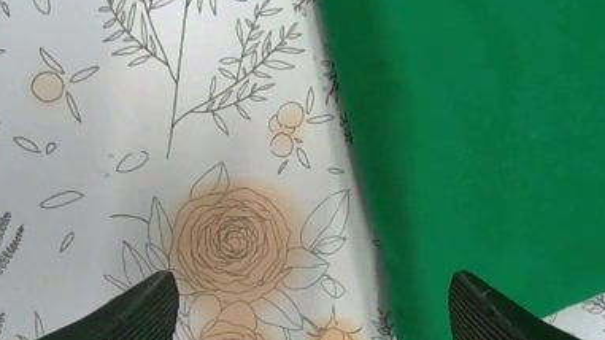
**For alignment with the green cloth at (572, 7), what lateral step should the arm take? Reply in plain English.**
The TCP must translate sideways to align with the green cloth, by 3.7 inches to the right.

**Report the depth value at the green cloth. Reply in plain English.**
The camera sees the green cloth at a depth of 8.9 inches.

